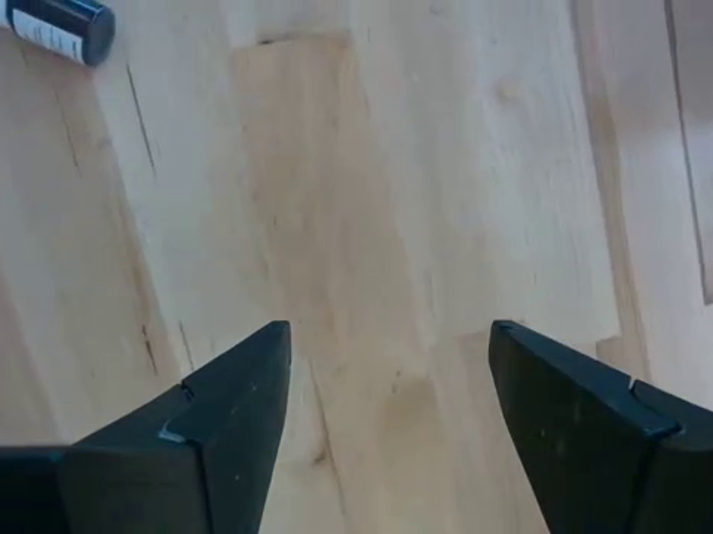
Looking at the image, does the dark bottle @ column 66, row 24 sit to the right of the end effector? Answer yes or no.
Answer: no
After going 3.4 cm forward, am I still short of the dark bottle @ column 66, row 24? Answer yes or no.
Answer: yes
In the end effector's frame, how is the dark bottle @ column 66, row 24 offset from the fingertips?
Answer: left 9.7 cm, up 7.3 cm, forward 6.2 cm
